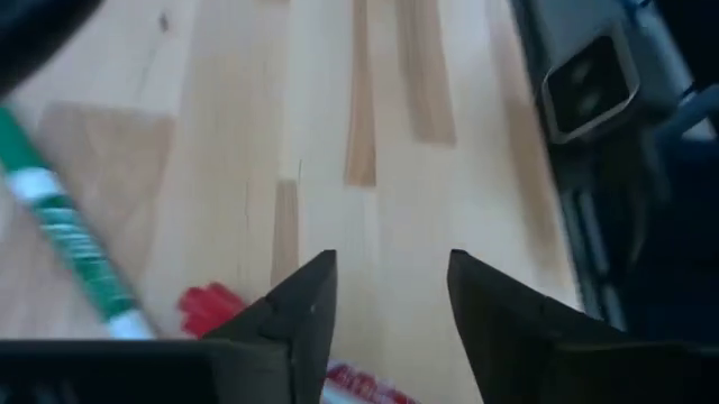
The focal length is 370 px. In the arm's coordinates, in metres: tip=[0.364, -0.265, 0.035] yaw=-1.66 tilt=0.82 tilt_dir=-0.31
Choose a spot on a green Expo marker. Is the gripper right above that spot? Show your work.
Green Expo marker: pixel (34, 184)
Going straight down, the gripper lands at: (364, 296)
Offset right in the picture ≈ -0.122 m
Offset up in the picture ≈ 0.032 m
Picture right, in the arm's axes = (cos(yaw), sin(yaw)) = (cos(-1.66), sin(-1.66)) = (-0.089, -0.996)
Picture up, in the arm's axes = (-sin(yaw), cos(yaw)) = (0.996, -0.089)
Move = offset right * picture right + offset up * picture up = -0.122 * (-0.089, -0.996) + 0.032 * (0.996, -0.089) = (0.043, 0.119) m
Target = tip + move = (0.364, -0.265) + (0.043, 0.119) = (0.407, -0.146) m
Length of the move = sqrt(0.043^2 + 0.119^2) = 0.127 m
Lined up (within 0.02 m)? 0.127 >= 0.02, so no
